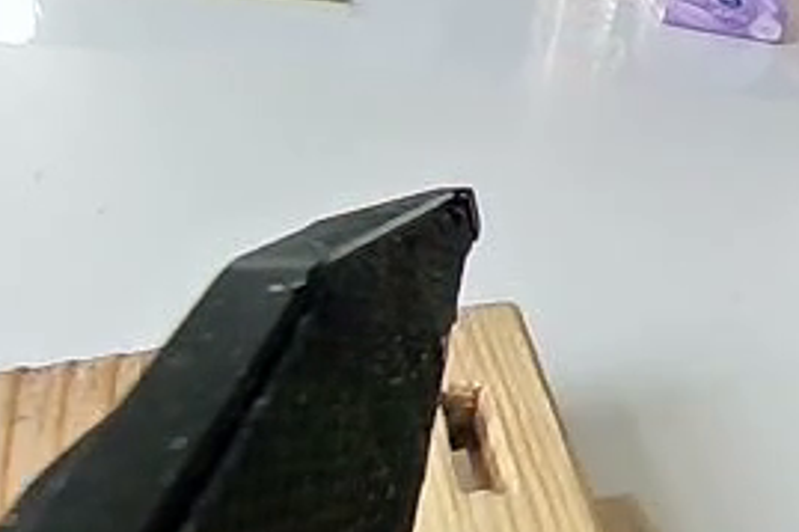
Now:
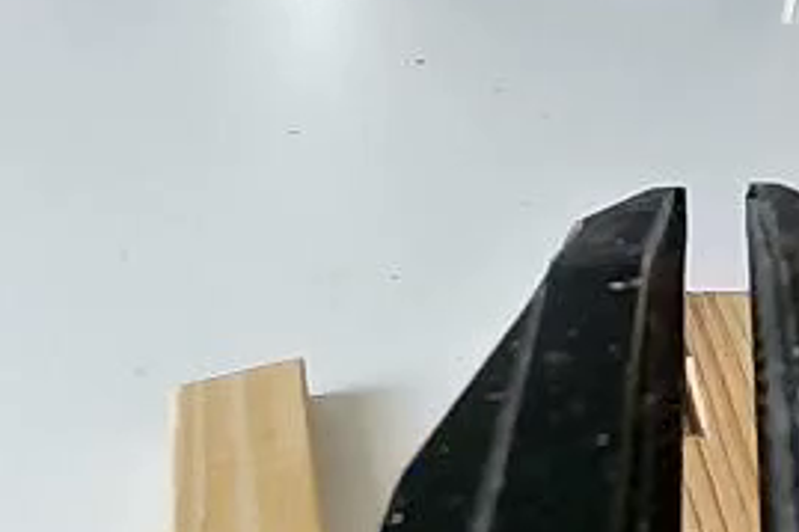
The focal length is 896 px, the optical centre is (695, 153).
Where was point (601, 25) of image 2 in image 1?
[236, 78]
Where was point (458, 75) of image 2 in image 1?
out of view
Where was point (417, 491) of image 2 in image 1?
on the gripper
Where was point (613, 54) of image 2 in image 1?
[240, 117]
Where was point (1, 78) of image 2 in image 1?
out of view
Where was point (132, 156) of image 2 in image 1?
out of view
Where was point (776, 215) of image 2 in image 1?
on the gripper
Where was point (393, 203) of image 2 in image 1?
out of view
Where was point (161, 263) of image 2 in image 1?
out of view
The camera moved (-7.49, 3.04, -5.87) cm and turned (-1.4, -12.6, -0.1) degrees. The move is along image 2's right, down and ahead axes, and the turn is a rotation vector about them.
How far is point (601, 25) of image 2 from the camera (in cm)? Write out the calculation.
Match in image 1: (236, 78)
Lens distortion: small
Without the rotation = (236, 78) rotated by (1.4, 12.6, 0.1) degrees = (462, 62)
Disparity in x = 462 - 601 = -139 px
Pixels from centre = 462 - 695 = -233 px
Depth = (focal length × move right - pixels from centre × move ahead) / disparity = (896 × (-7.49) - (-233) × (-5.87)) / (-139) = (-6711.04 - 1367.71) / (-139) = -8078.75 / (-139) = 58.1 cm
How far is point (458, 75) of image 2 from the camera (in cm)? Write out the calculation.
Match in image 1: out of view, so can't triangulate
Estimated depth ≈ 48.9 cm
